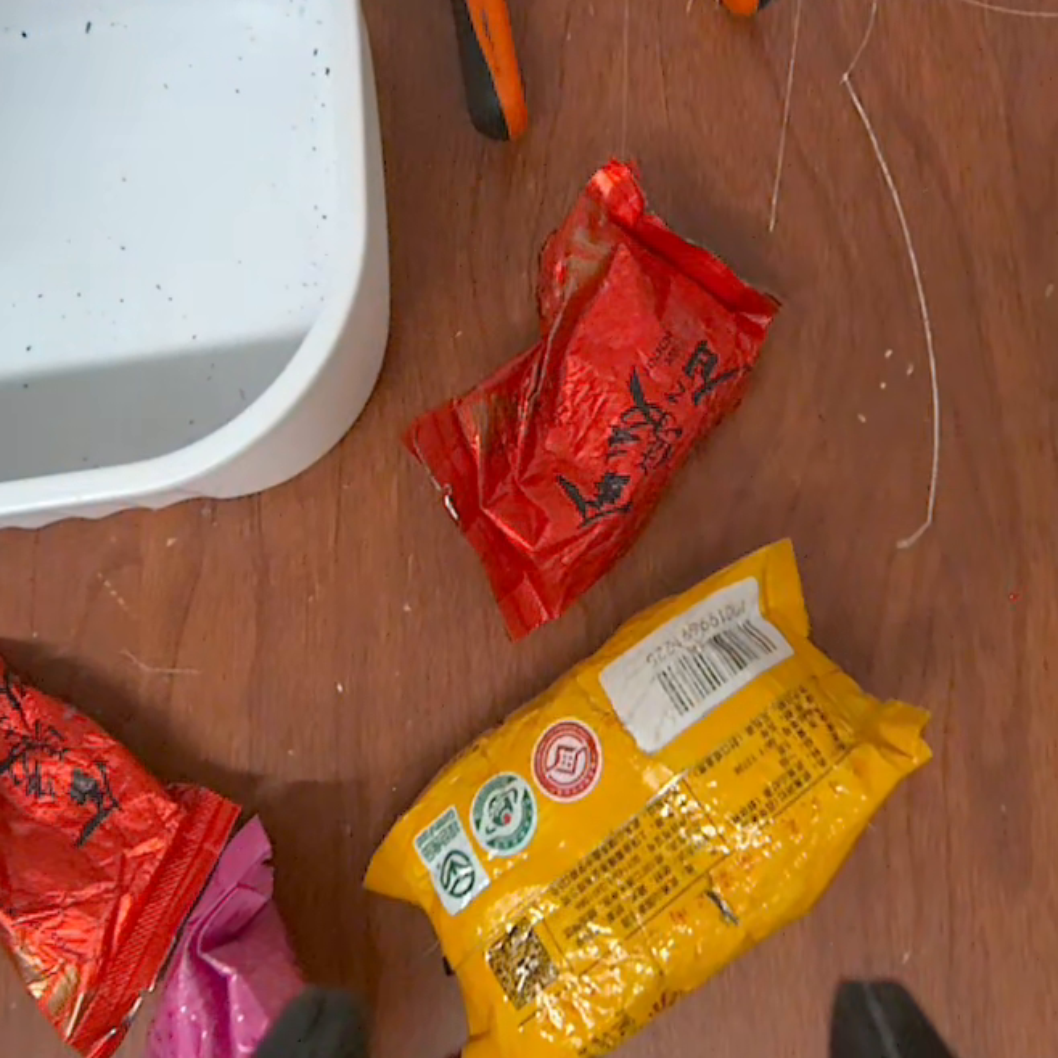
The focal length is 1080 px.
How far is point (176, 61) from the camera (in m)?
0.29
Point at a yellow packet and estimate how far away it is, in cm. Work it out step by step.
Position in the image: (648, 811)
Edges: (455, 972), (845, 669)
Size in the image = √((845 − 455)² + (972 − 669)²) = 494 px
Physical size ≈ 10.0 cm
Distance from the camera = focal length × physical size ÷ size in the image = 1080 × 10.0 ÷ 494 = 21.9 cm
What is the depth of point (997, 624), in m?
0.25
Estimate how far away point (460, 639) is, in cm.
26.0
